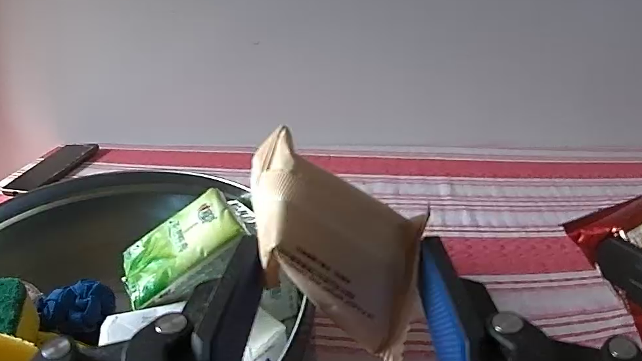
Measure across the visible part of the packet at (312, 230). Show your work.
Actual span ≈ 5.4 cm
Endpoints: (251, 193), (416, 294)
Apparent span = √((416 - 251)² + (294 - 193)²) = 193 px
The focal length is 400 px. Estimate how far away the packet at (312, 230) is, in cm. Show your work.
Depth = focal length × actual span / apparent span = 400 × 5.4 / 193 = 11.2 cm
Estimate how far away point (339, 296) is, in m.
0.101
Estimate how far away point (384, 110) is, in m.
0.499
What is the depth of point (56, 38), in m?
0.492
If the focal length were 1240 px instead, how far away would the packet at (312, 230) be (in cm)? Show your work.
Depth = focal length × actual span / apparent span = 1240 × 5.4 / 193 = 34.7 cm
